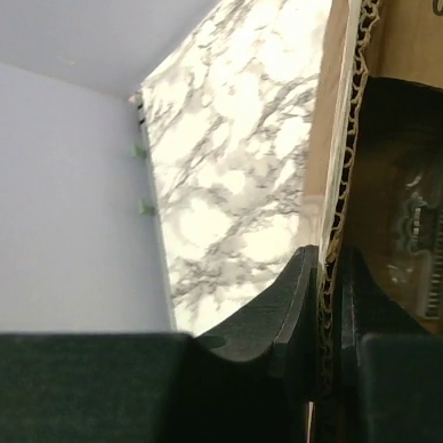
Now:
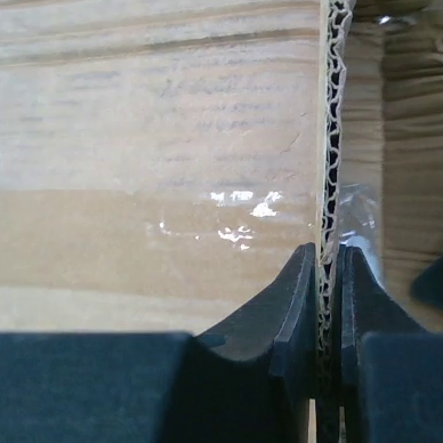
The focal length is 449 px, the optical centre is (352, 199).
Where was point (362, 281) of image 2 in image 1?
on the gripper
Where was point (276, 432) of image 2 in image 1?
on the gripper
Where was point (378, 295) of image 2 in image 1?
on the gripper
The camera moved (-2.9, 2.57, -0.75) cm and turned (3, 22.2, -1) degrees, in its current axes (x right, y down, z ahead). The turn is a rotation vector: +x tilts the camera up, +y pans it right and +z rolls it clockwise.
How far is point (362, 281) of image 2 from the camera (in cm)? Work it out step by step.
Same point in image 1: it moves with the camera, so can't triangulate
Depth by eye ≈ 10.7 cm
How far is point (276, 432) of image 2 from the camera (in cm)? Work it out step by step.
Same point in image 1: it moves with the camera, so can't triangulate
Depth by eye ≈ 6.3 cm
